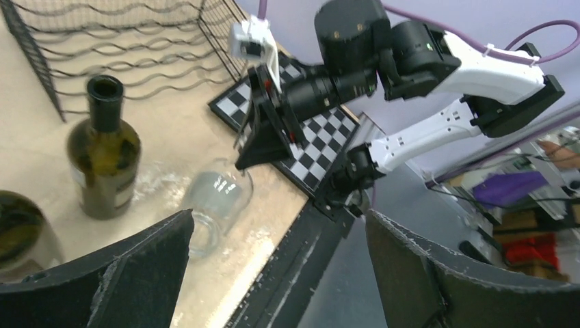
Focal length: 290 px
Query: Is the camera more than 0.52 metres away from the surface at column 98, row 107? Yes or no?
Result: no
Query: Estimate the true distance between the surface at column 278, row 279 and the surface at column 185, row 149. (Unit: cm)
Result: roughly 31.2 centimetres
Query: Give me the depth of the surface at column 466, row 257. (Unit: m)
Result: roughly 0.087 metres
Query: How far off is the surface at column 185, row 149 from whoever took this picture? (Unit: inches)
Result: roughly 22.9 inches
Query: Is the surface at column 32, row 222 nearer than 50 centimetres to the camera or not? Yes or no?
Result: yes
